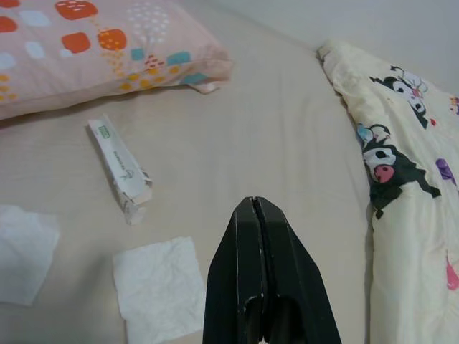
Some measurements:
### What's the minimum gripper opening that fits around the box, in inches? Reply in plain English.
I'd say 1.4 inches.

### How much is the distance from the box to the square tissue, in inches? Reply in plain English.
Roughly 6.0 inches in a straight line.

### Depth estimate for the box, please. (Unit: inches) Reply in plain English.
Maybe 14.0 inches.

